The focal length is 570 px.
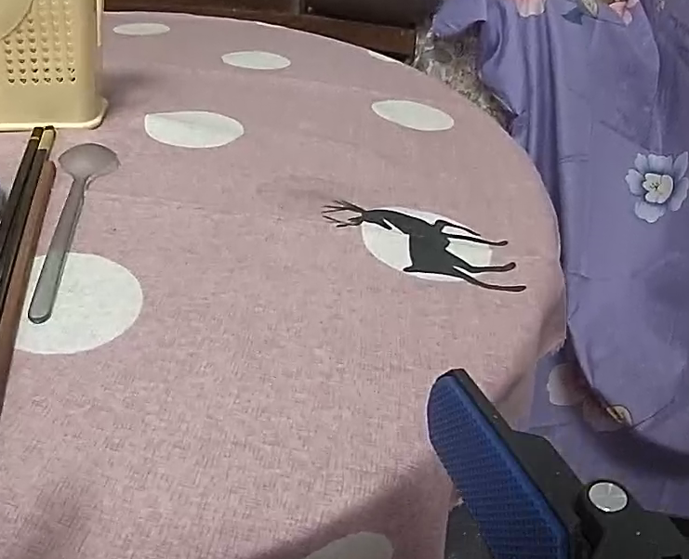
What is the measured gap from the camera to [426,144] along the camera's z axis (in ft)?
1.367

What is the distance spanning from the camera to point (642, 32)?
0.845 m

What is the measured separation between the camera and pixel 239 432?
187 millimetres

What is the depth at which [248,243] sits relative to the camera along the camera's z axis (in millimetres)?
278

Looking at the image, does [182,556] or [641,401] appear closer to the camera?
[182,556]

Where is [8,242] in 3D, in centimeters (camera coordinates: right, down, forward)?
(-15.8, -1.5, 23.7)

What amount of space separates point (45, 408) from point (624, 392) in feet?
2.304

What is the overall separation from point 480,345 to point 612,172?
0.695 m

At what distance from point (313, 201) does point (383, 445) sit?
6.57 inches

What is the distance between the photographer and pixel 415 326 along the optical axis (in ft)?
0.814

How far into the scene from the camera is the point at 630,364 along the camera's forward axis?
0.696 meters

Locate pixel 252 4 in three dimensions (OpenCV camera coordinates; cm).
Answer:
(-12.9, -42.9, 81.3)

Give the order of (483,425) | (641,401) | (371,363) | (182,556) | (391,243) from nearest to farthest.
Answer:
1. (483,425)
2. (182,556)
3. (371,363)
4. (391,243)
5. (641,401)

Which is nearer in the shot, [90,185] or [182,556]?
[182,556]

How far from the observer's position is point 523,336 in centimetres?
25.3

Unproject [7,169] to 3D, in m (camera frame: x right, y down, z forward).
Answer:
(-0.203, -0.065, 0.300)

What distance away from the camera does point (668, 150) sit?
0.825 meters

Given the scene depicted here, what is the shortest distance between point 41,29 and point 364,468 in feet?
1.077

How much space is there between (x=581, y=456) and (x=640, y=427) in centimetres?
13.4

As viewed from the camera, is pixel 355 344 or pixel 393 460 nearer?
pixel 393 460

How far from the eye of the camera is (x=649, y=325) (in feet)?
2.343

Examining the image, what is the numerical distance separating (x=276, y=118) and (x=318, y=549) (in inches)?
12.94

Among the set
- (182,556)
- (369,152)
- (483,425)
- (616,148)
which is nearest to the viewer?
(483,425)
